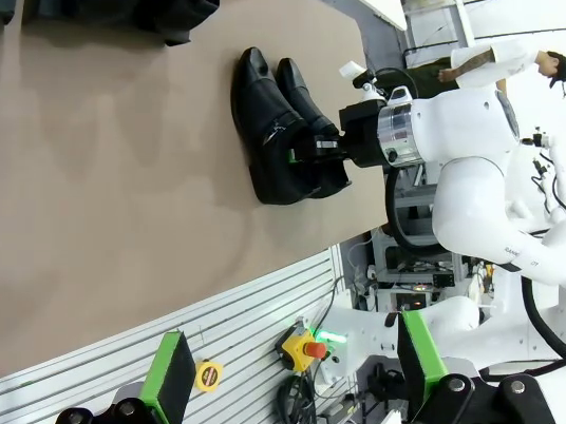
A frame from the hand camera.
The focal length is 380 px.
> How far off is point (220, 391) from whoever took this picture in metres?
0.718 m
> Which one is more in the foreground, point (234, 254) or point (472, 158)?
Point (472, 158)
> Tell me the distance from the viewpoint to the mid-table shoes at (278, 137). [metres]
0.582 m
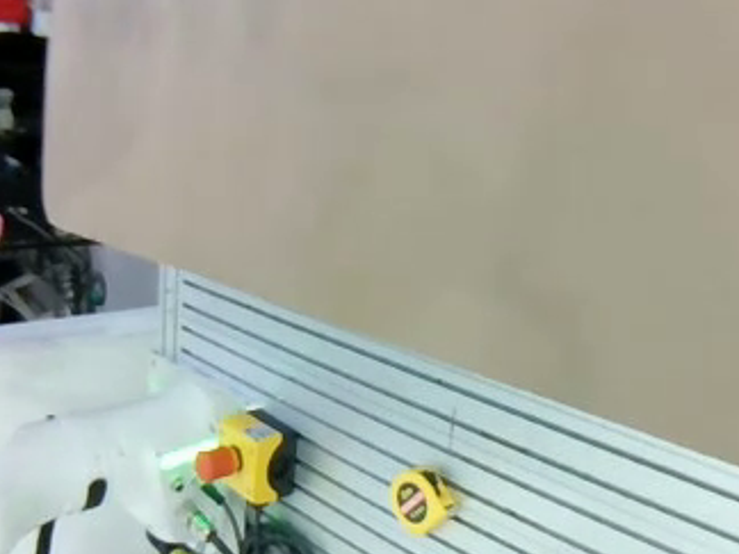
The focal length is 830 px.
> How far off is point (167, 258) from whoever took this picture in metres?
0.787 m
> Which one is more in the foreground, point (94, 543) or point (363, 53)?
Point (363, 53)
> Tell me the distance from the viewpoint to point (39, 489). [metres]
0.836 m
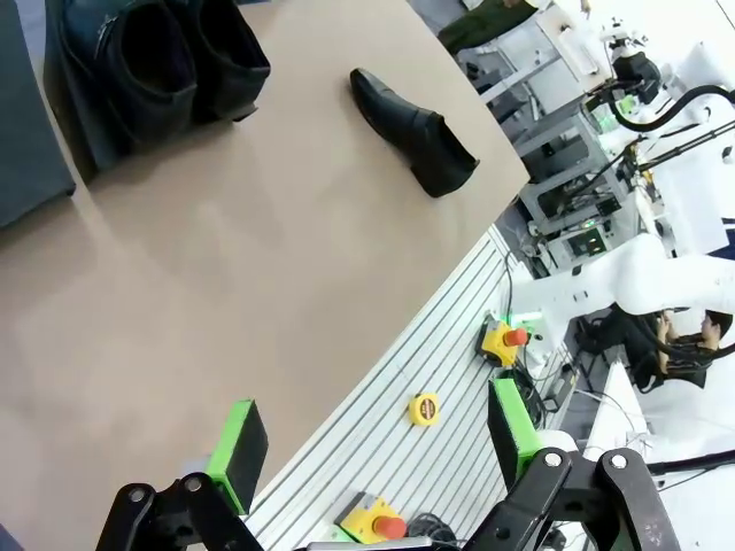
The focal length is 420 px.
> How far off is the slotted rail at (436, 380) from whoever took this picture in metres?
0.808 m
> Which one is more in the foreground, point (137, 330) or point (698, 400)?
Point (137, 330)
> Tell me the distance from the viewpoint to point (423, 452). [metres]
0.738 m
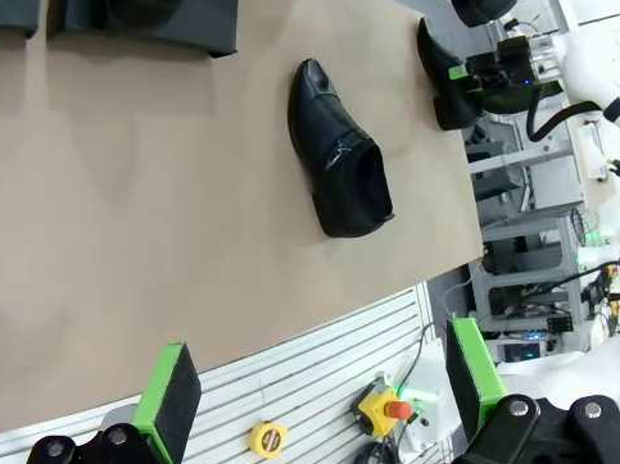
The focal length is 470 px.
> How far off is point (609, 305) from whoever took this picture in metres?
2.448 m
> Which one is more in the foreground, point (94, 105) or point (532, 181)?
Point (94, 105)
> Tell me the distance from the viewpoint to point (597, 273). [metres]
2.403 m
